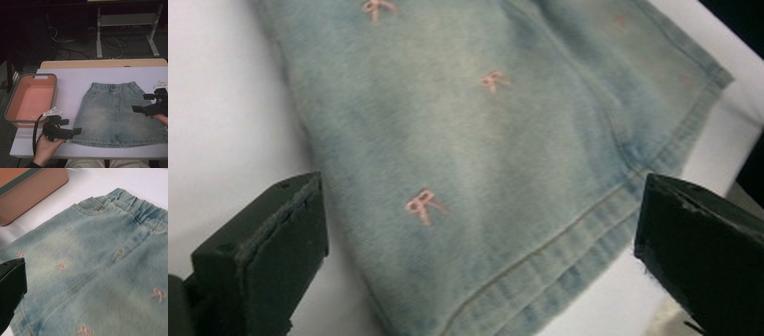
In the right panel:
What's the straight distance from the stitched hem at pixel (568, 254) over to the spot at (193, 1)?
23.0 cm

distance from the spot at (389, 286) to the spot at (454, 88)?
11.3 cm

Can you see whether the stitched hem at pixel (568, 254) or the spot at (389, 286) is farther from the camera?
The stitched hem at pixel (568, 254)

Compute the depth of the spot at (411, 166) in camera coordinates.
17.8 cm

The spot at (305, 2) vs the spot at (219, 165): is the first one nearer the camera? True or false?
False

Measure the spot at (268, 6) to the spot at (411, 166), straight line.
10.8 cm

